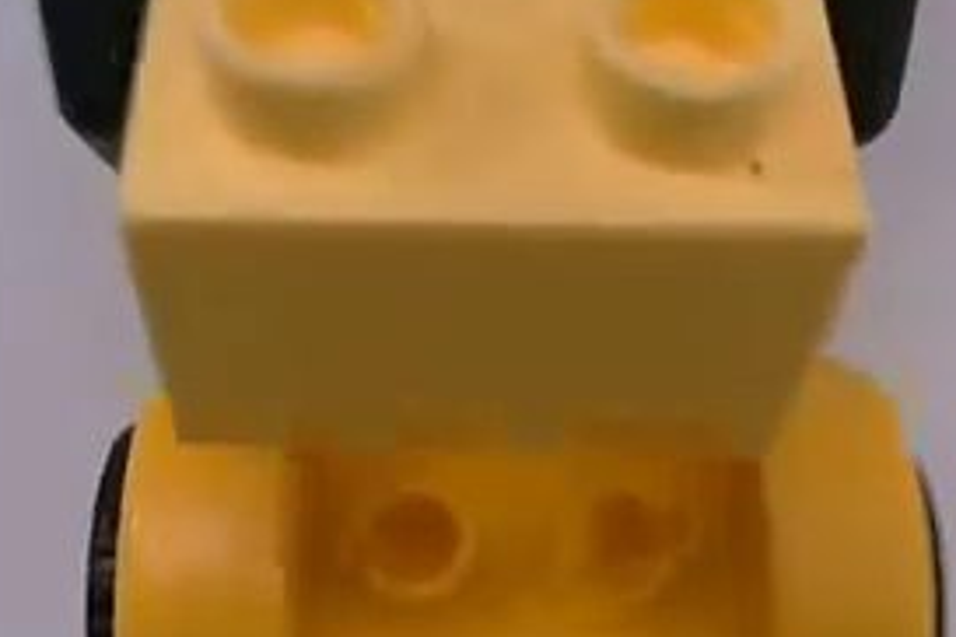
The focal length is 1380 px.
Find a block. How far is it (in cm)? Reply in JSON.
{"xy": [495, 159], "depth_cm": 6.0}
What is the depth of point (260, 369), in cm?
6.5
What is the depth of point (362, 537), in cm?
9.5
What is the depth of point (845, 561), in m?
0.087
